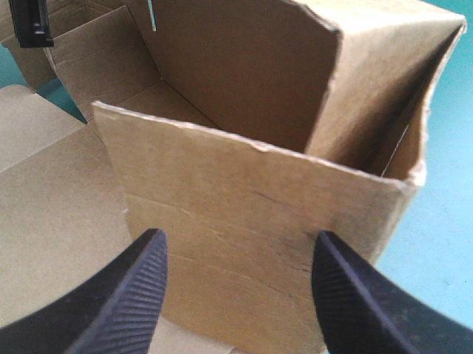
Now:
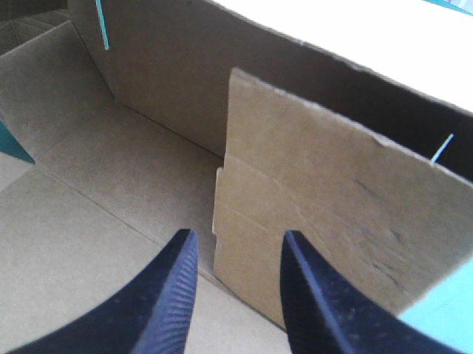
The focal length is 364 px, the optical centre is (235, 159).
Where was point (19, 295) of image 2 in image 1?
hidden
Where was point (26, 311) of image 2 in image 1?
hidden
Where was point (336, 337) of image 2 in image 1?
on the gripper
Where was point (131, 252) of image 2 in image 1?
hidden
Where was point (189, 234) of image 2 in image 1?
on the gripper
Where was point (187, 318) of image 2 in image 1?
on the gripper
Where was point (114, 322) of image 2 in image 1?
on the gripper
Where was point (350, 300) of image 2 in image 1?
on the gripper
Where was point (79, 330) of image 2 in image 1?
on the gripper
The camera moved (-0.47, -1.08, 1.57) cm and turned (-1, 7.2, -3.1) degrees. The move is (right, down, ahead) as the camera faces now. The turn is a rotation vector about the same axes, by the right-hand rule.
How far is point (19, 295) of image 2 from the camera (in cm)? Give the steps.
Same point in image 1: hidden, so can't triangulate
Depth ≈ 25.4 cm
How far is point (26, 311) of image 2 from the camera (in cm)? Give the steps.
Same point in image 1: hidden, so can't triangulate
Depth ≈ 24.8 cm
